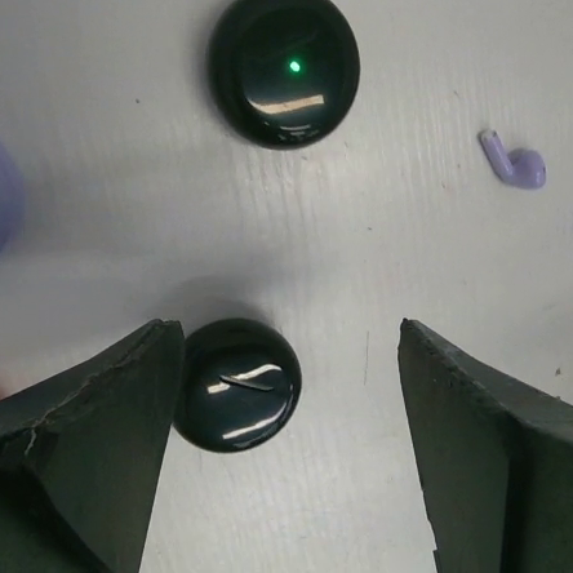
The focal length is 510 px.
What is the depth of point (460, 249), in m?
0.209
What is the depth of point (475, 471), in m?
0.085
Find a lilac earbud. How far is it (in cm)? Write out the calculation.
Position in the image: (523, 169)
Opposite edges: (485, 149), (545, 179)
Size in the image = sqrt((545 - 485)**2 + (179 - 149)**2) = 67 px
Real size ~ 2.7 cm
Depth = focal length * real size / size in the image = 510 * 2.7 / 67 = 20.6 cm
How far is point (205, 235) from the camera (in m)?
0.174
